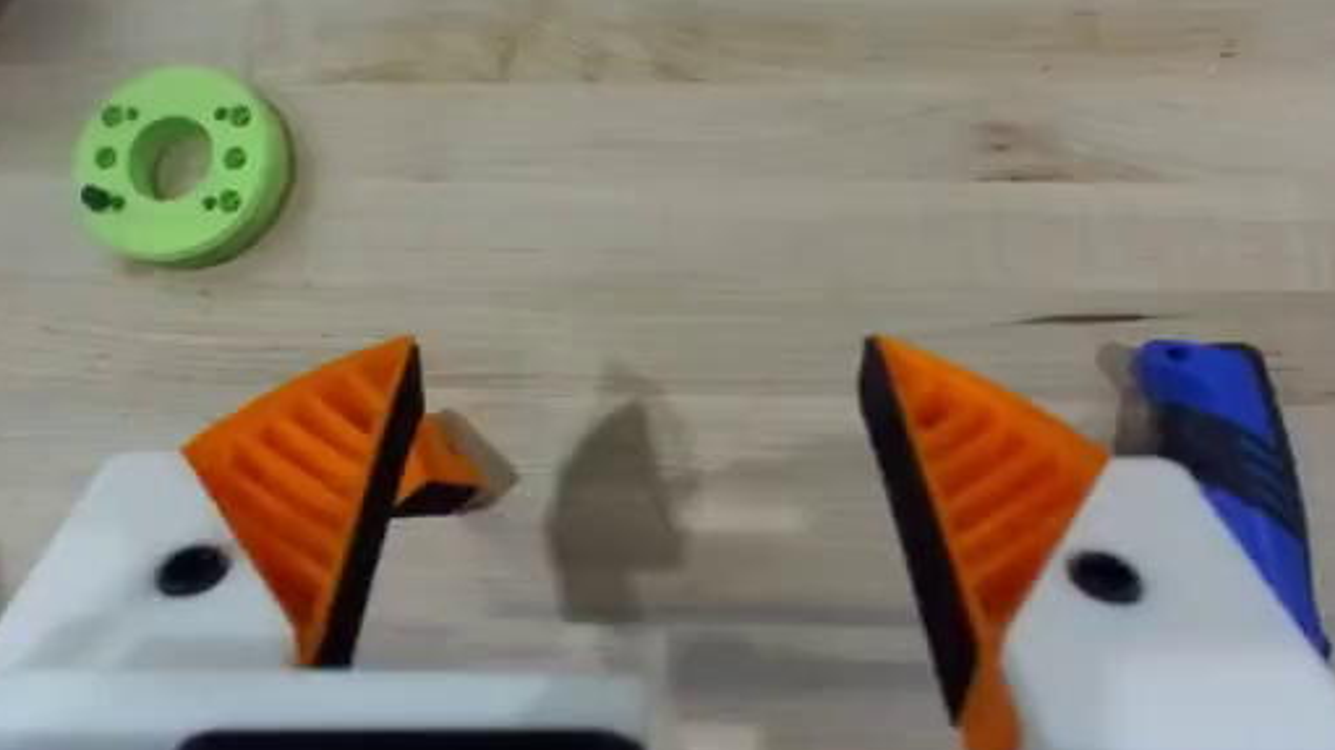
**For my lab report, what is the width of the green disc at pixel [192, 228] in inches? Round it.**
The green disc at pixel [192, 228] measures 4 in across.

